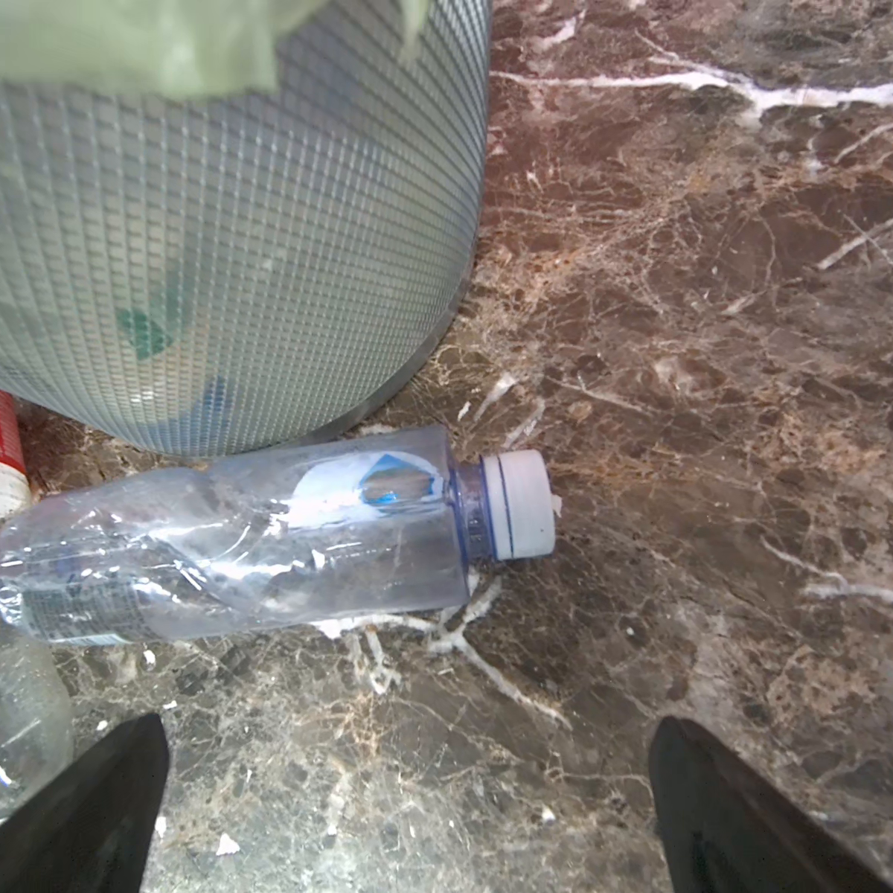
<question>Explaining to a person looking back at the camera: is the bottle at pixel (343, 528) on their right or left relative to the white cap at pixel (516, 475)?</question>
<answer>Right</answer>
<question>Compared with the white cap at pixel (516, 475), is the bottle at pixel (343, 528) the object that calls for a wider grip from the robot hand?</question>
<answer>Yes</answer>
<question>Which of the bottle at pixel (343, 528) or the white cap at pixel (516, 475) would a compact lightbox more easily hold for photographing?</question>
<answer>The white cap</answer>
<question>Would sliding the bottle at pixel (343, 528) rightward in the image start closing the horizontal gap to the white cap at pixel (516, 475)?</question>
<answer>Yes</answer>
